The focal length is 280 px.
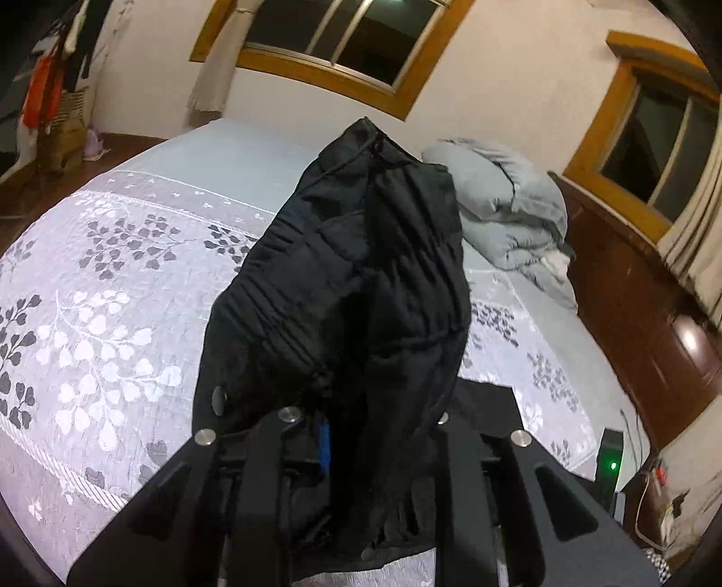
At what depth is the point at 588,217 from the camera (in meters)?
1.227

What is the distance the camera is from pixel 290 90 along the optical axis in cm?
149.0

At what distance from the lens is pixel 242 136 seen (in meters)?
1.009

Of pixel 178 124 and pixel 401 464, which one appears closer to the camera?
pixel 401 464

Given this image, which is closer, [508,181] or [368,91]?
[508,181]

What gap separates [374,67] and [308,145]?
988 mm

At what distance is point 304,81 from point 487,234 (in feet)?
5.279

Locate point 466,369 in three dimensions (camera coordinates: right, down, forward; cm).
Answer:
(19.0, 13.2, 47.4)

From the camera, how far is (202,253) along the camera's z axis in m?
0.408

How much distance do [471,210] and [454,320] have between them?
1126 millimetres

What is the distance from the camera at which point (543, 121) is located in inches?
61.96

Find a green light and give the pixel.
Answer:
[612,465]

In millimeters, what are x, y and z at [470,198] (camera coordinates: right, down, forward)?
(438, -401, 1029)

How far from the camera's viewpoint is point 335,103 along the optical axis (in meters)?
1.614

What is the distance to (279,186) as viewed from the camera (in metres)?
0.762

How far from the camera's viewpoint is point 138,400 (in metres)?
0.196

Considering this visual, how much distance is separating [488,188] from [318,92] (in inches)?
55.11

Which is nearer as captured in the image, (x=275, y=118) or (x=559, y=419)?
(x=559, y=419)
